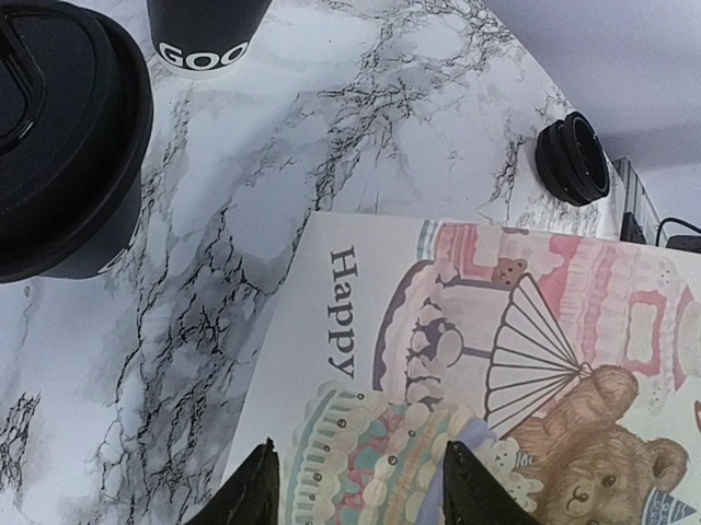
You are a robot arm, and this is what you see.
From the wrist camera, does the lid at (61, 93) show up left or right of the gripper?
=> left
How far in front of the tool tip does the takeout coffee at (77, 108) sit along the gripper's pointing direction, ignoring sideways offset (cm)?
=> 1.4 centimeters
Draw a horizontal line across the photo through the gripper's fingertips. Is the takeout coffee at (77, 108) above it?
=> yes
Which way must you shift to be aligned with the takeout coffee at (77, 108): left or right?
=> left
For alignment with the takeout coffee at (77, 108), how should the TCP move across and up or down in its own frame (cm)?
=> 6.9 centimeters left / 9.5 centimeters up
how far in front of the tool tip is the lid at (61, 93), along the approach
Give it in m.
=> 0.014 meters
